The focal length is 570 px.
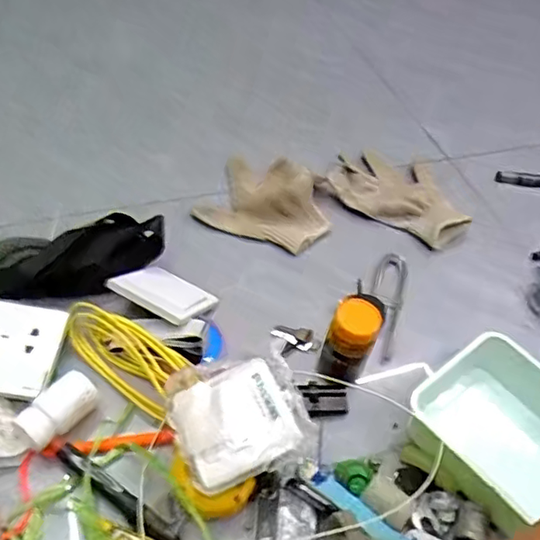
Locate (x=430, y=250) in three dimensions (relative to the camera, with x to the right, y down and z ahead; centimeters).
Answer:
(20.2, -2.4, 71.7)

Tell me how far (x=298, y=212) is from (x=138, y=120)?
0.29m

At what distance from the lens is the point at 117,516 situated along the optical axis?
45.8cm

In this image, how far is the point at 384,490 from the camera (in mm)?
476

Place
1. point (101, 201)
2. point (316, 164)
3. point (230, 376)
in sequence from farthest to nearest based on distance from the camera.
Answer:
point (316, 164), point (101, 201), point (230, 376)

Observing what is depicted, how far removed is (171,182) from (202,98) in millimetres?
174

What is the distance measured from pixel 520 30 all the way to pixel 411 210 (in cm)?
82.6

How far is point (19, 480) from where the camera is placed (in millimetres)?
475

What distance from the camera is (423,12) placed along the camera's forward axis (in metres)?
1.21

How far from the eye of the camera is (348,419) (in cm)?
55.5

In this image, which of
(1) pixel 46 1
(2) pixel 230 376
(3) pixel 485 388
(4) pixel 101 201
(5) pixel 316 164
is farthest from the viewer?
(1) pixel 46 1

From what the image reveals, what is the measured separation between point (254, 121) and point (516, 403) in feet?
1.78

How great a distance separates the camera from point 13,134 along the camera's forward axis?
2.537 feet

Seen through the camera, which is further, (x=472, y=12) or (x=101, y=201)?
(x=472, y=12)

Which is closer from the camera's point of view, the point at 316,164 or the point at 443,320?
the point at 443,320

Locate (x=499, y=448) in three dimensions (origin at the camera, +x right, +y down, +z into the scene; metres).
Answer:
(0.239, 0.186, 0.591)

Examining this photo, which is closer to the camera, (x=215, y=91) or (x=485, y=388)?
(x=485, y=388)

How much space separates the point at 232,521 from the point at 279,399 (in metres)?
0.11

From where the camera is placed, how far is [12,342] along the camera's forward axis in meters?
0.53

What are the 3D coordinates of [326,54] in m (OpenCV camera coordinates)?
(0.115, -0.440, 1.159)

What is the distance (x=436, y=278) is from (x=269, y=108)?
15.28 inches

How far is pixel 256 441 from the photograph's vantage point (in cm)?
45.9

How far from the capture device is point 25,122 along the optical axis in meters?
0.79
